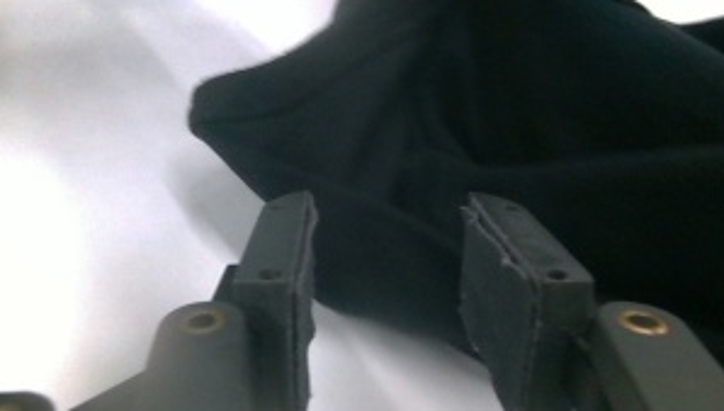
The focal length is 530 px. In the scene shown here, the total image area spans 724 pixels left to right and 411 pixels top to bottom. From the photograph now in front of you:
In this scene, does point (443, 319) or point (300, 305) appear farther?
point (443, 319)

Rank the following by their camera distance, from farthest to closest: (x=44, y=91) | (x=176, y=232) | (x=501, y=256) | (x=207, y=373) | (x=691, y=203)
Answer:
(x=44, y=91)
(x=176, y=232)
(x=691, y=203)
(x=501, y=256)
(x=207, y=373)

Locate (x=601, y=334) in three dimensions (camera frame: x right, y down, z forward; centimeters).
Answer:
(3.1, 1.7, 7.0)

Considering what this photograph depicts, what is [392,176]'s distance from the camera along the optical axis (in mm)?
180

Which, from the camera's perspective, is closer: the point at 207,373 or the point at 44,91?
the point at 207,373

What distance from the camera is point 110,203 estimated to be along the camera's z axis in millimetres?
181

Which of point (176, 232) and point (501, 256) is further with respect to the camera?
point (176, 232)

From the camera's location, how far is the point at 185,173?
191 millimetres

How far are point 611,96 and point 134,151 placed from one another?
169mm

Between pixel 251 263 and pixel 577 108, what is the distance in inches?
5.40

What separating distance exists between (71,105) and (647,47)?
0.699ft

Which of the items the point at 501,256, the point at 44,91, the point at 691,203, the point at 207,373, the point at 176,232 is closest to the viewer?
the point at 207,373

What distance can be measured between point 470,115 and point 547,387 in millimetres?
127

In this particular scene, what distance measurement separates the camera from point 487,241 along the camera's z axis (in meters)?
0.09

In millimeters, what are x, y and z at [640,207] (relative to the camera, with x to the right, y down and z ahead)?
(77, 1, 148)

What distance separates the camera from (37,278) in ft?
0.53

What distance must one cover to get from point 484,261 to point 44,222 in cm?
15.3

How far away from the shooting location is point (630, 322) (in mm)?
72

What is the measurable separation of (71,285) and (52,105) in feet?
0.29

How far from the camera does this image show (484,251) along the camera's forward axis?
0.09 m

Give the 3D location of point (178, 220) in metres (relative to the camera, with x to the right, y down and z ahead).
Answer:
(-0.063, 0.005, 0.179)

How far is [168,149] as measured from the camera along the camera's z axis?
7.80 inches

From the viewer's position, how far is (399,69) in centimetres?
19.5
